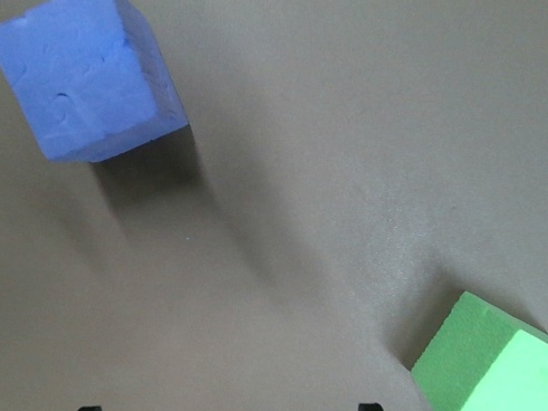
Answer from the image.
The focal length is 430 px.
(1) Someone meant to say 'the left one' of the green block at (507,389) and the purple block at (80,59), as the camera sees them, but said 'the right one' by mistake. Which did they intend, the purple block at (80,59) or the green block at (507,389)?
Solution: the purple block
(2) Reading the photo as a north-up map, which of the green block at (507,389) or the purple block at (80,59) would you reach first when walking in from its southern edge?
Solution: the green block
(3) If you flipped this picture across its vertical axis, on which side of the green block at (507,389) would the purple block at (80,59) be: right or left?
Solution: right
(4) If you scatter-plot the objects' pixel coordinates on matplotlib's default y-up axes without inverting them, which of the purple block at (80,59) or the green block at (507,389) is plotted lower?
Solution: the purple block
